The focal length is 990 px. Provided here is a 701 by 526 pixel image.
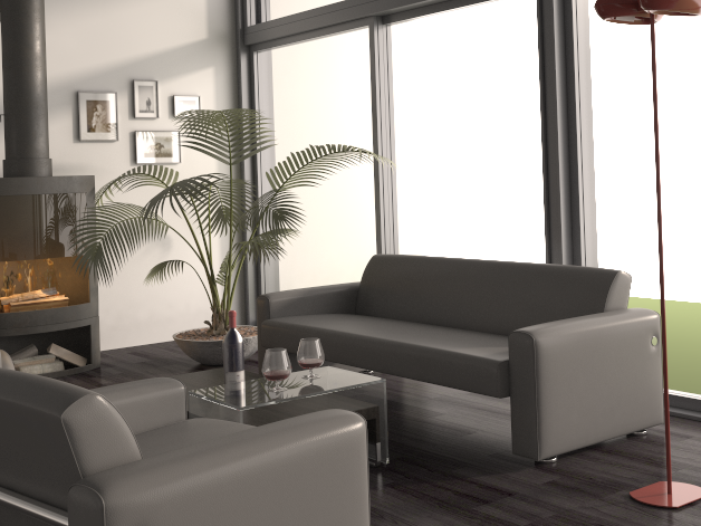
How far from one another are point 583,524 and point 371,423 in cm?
102

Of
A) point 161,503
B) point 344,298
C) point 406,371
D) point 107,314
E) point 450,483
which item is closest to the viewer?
point 161,503

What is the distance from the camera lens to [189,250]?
7504mm

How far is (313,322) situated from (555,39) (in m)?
1.94

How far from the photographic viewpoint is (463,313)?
16.6 ft

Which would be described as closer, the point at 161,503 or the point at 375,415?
the point at 161,503

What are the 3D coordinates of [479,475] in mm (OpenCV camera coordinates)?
(500, 815, 3912)

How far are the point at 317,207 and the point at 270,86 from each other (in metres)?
1.09

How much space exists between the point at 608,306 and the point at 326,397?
1310 mm

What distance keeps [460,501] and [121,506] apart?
1.74 m

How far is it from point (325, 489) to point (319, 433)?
0.46 ft

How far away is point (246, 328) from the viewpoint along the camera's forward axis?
6684 mm

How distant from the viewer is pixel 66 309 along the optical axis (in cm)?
623

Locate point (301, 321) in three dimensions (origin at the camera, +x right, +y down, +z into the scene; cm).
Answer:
(-25, 30, 527)

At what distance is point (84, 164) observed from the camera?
697 centimetres

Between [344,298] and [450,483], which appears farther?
[344,298]

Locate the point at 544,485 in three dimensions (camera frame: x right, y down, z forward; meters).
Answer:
(0.72, 0.82, 3.76)

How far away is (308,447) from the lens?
8.36 ft

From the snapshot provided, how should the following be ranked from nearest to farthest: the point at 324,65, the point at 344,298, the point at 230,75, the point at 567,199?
the point at 567,199 → the point at 344,298 → the point at 230,75 → the point at 324,65

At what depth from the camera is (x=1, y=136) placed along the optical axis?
662 centimetres

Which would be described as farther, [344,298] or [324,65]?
[324,65]

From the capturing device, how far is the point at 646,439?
4312 mm

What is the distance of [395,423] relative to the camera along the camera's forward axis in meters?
4.75
